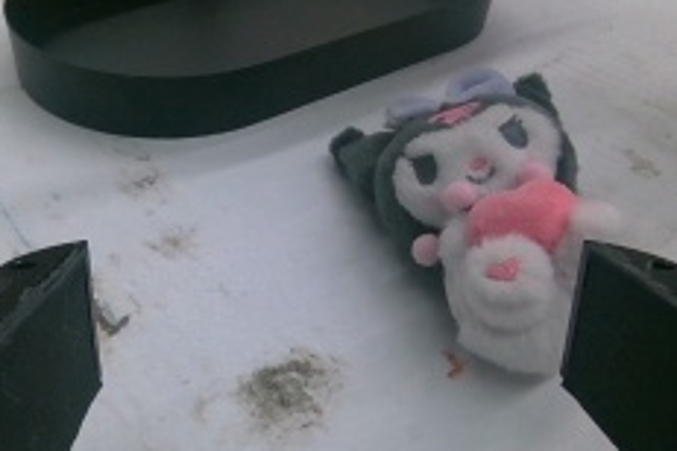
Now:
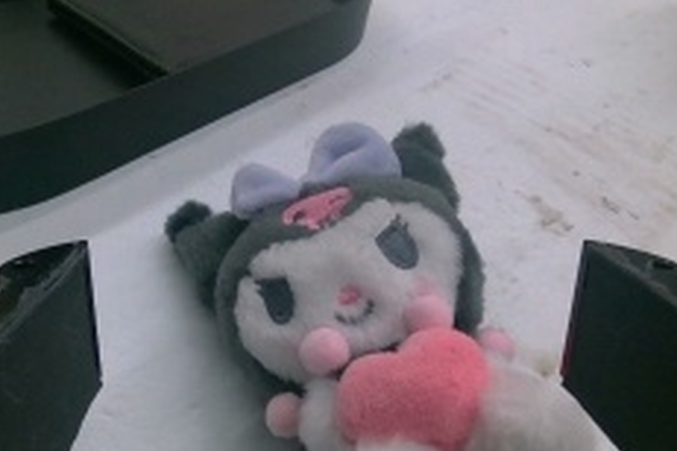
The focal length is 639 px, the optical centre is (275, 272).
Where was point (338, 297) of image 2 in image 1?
[470, 165]
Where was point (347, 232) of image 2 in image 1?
[477, 123]
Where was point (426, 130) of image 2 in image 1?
[537, 78]
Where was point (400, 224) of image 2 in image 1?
[515, 120]
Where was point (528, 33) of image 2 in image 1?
[634, 29]
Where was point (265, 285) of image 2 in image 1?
[416, 161]
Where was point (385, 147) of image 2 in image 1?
[505, 81]
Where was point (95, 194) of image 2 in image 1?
[272, 128]
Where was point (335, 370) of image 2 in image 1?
[466, 207]
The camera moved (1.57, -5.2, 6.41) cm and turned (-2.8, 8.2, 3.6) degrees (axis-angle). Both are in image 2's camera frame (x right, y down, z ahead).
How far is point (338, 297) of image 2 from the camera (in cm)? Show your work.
Same point in image 1: (470, 165)
Lens distortion: small
With the camera's turn undone = (470, 165) rotated by (2.8, -8.2, -3.6) degrees = (367, 128)
Parallax in y = 128 - 297 = -169 px
Pixels from centre = 128 - 272 = -144 px
Depth = (focal length * move down - pixels from centre * move ahead) / parallax = (639 * (-5.2) - (-144) * 6.41) / (-169) = (-3322.8 - (-923.04)) / (-169) = -2399.76 / (-169) = 14.2 cm
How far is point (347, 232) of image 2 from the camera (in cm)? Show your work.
Same point in image 1: (477, 123)
Lens distortion: small
With the camera's turn undone = (477, 123) rotated by (2.8, -8.2, -3.6) degrees = (372, 86)
Parallax in y = 86 - 232 = -146 px
Pixels from centre = 86 - 272 = -186 px
Depth = (focal length * move down - pixels from centre * move ahead) / parallax = (639 * (-5.2) - (-186) * 6.41) / (-146) = (-3322.8 - (-1192.26)) / (-146) = -2130.54 / (-146) = 14.6 cm
